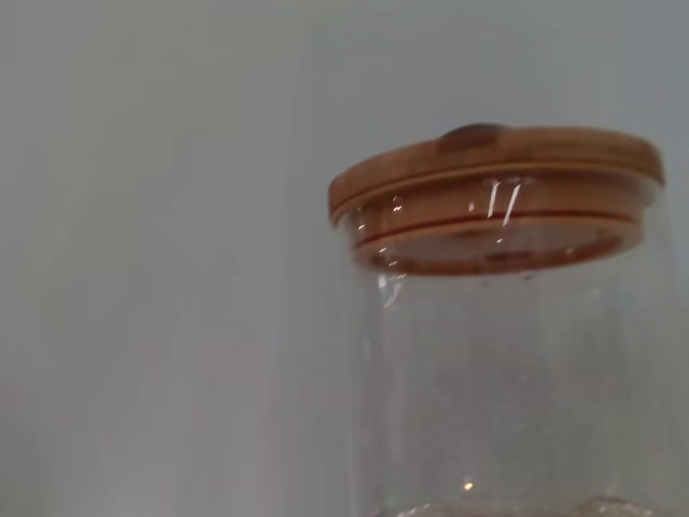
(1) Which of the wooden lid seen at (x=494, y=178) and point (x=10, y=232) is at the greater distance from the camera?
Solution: point (x=10, y=232)
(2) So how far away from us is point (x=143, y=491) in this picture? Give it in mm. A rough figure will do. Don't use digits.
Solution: six hundred forty-nine millimetres
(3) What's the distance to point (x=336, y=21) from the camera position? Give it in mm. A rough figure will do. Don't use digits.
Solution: four hundred eighty-eight millimetres
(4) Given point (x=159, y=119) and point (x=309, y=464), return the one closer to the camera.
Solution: point (x=309, y=464)
